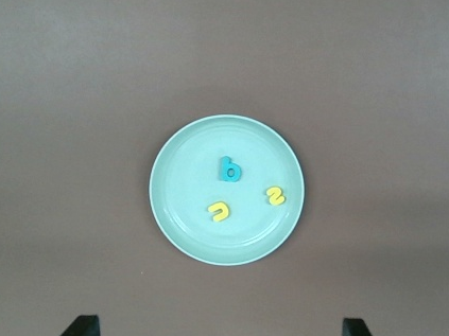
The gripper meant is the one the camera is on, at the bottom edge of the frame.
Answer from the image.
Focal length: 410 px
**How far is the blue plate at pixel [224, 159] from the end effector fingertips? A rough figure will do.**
~0.38 metres.

